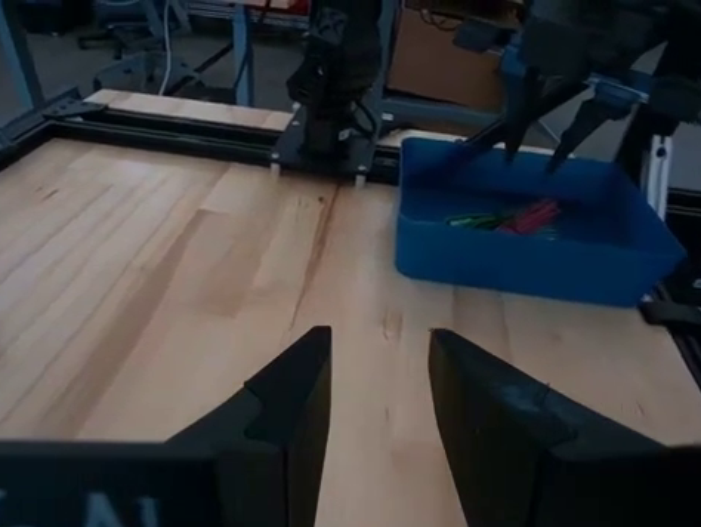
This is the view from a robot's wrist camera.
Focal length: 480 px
**Please say whether the blue bin @ (613, 252) lies to the right of the robot's hand.**
Yes.

**How far forward of the tool tip is the blue bin @ (613, 252), along the tool axis? No need to be exact.**
30 centimetres.

